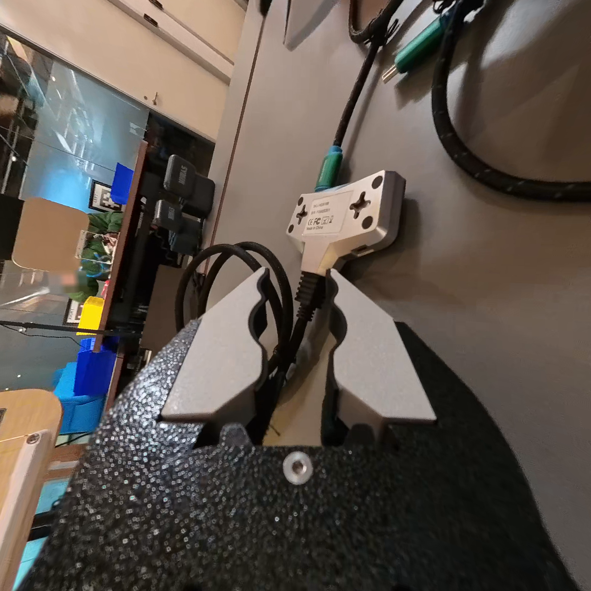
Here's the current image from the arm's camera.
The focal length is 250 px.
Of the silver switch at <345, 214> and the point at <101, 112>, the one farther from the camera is the point at <101, 112>.
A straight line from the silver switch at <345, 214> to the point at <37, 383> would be 431 cm long.
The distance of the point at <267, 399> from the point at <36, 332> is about 409 cm.
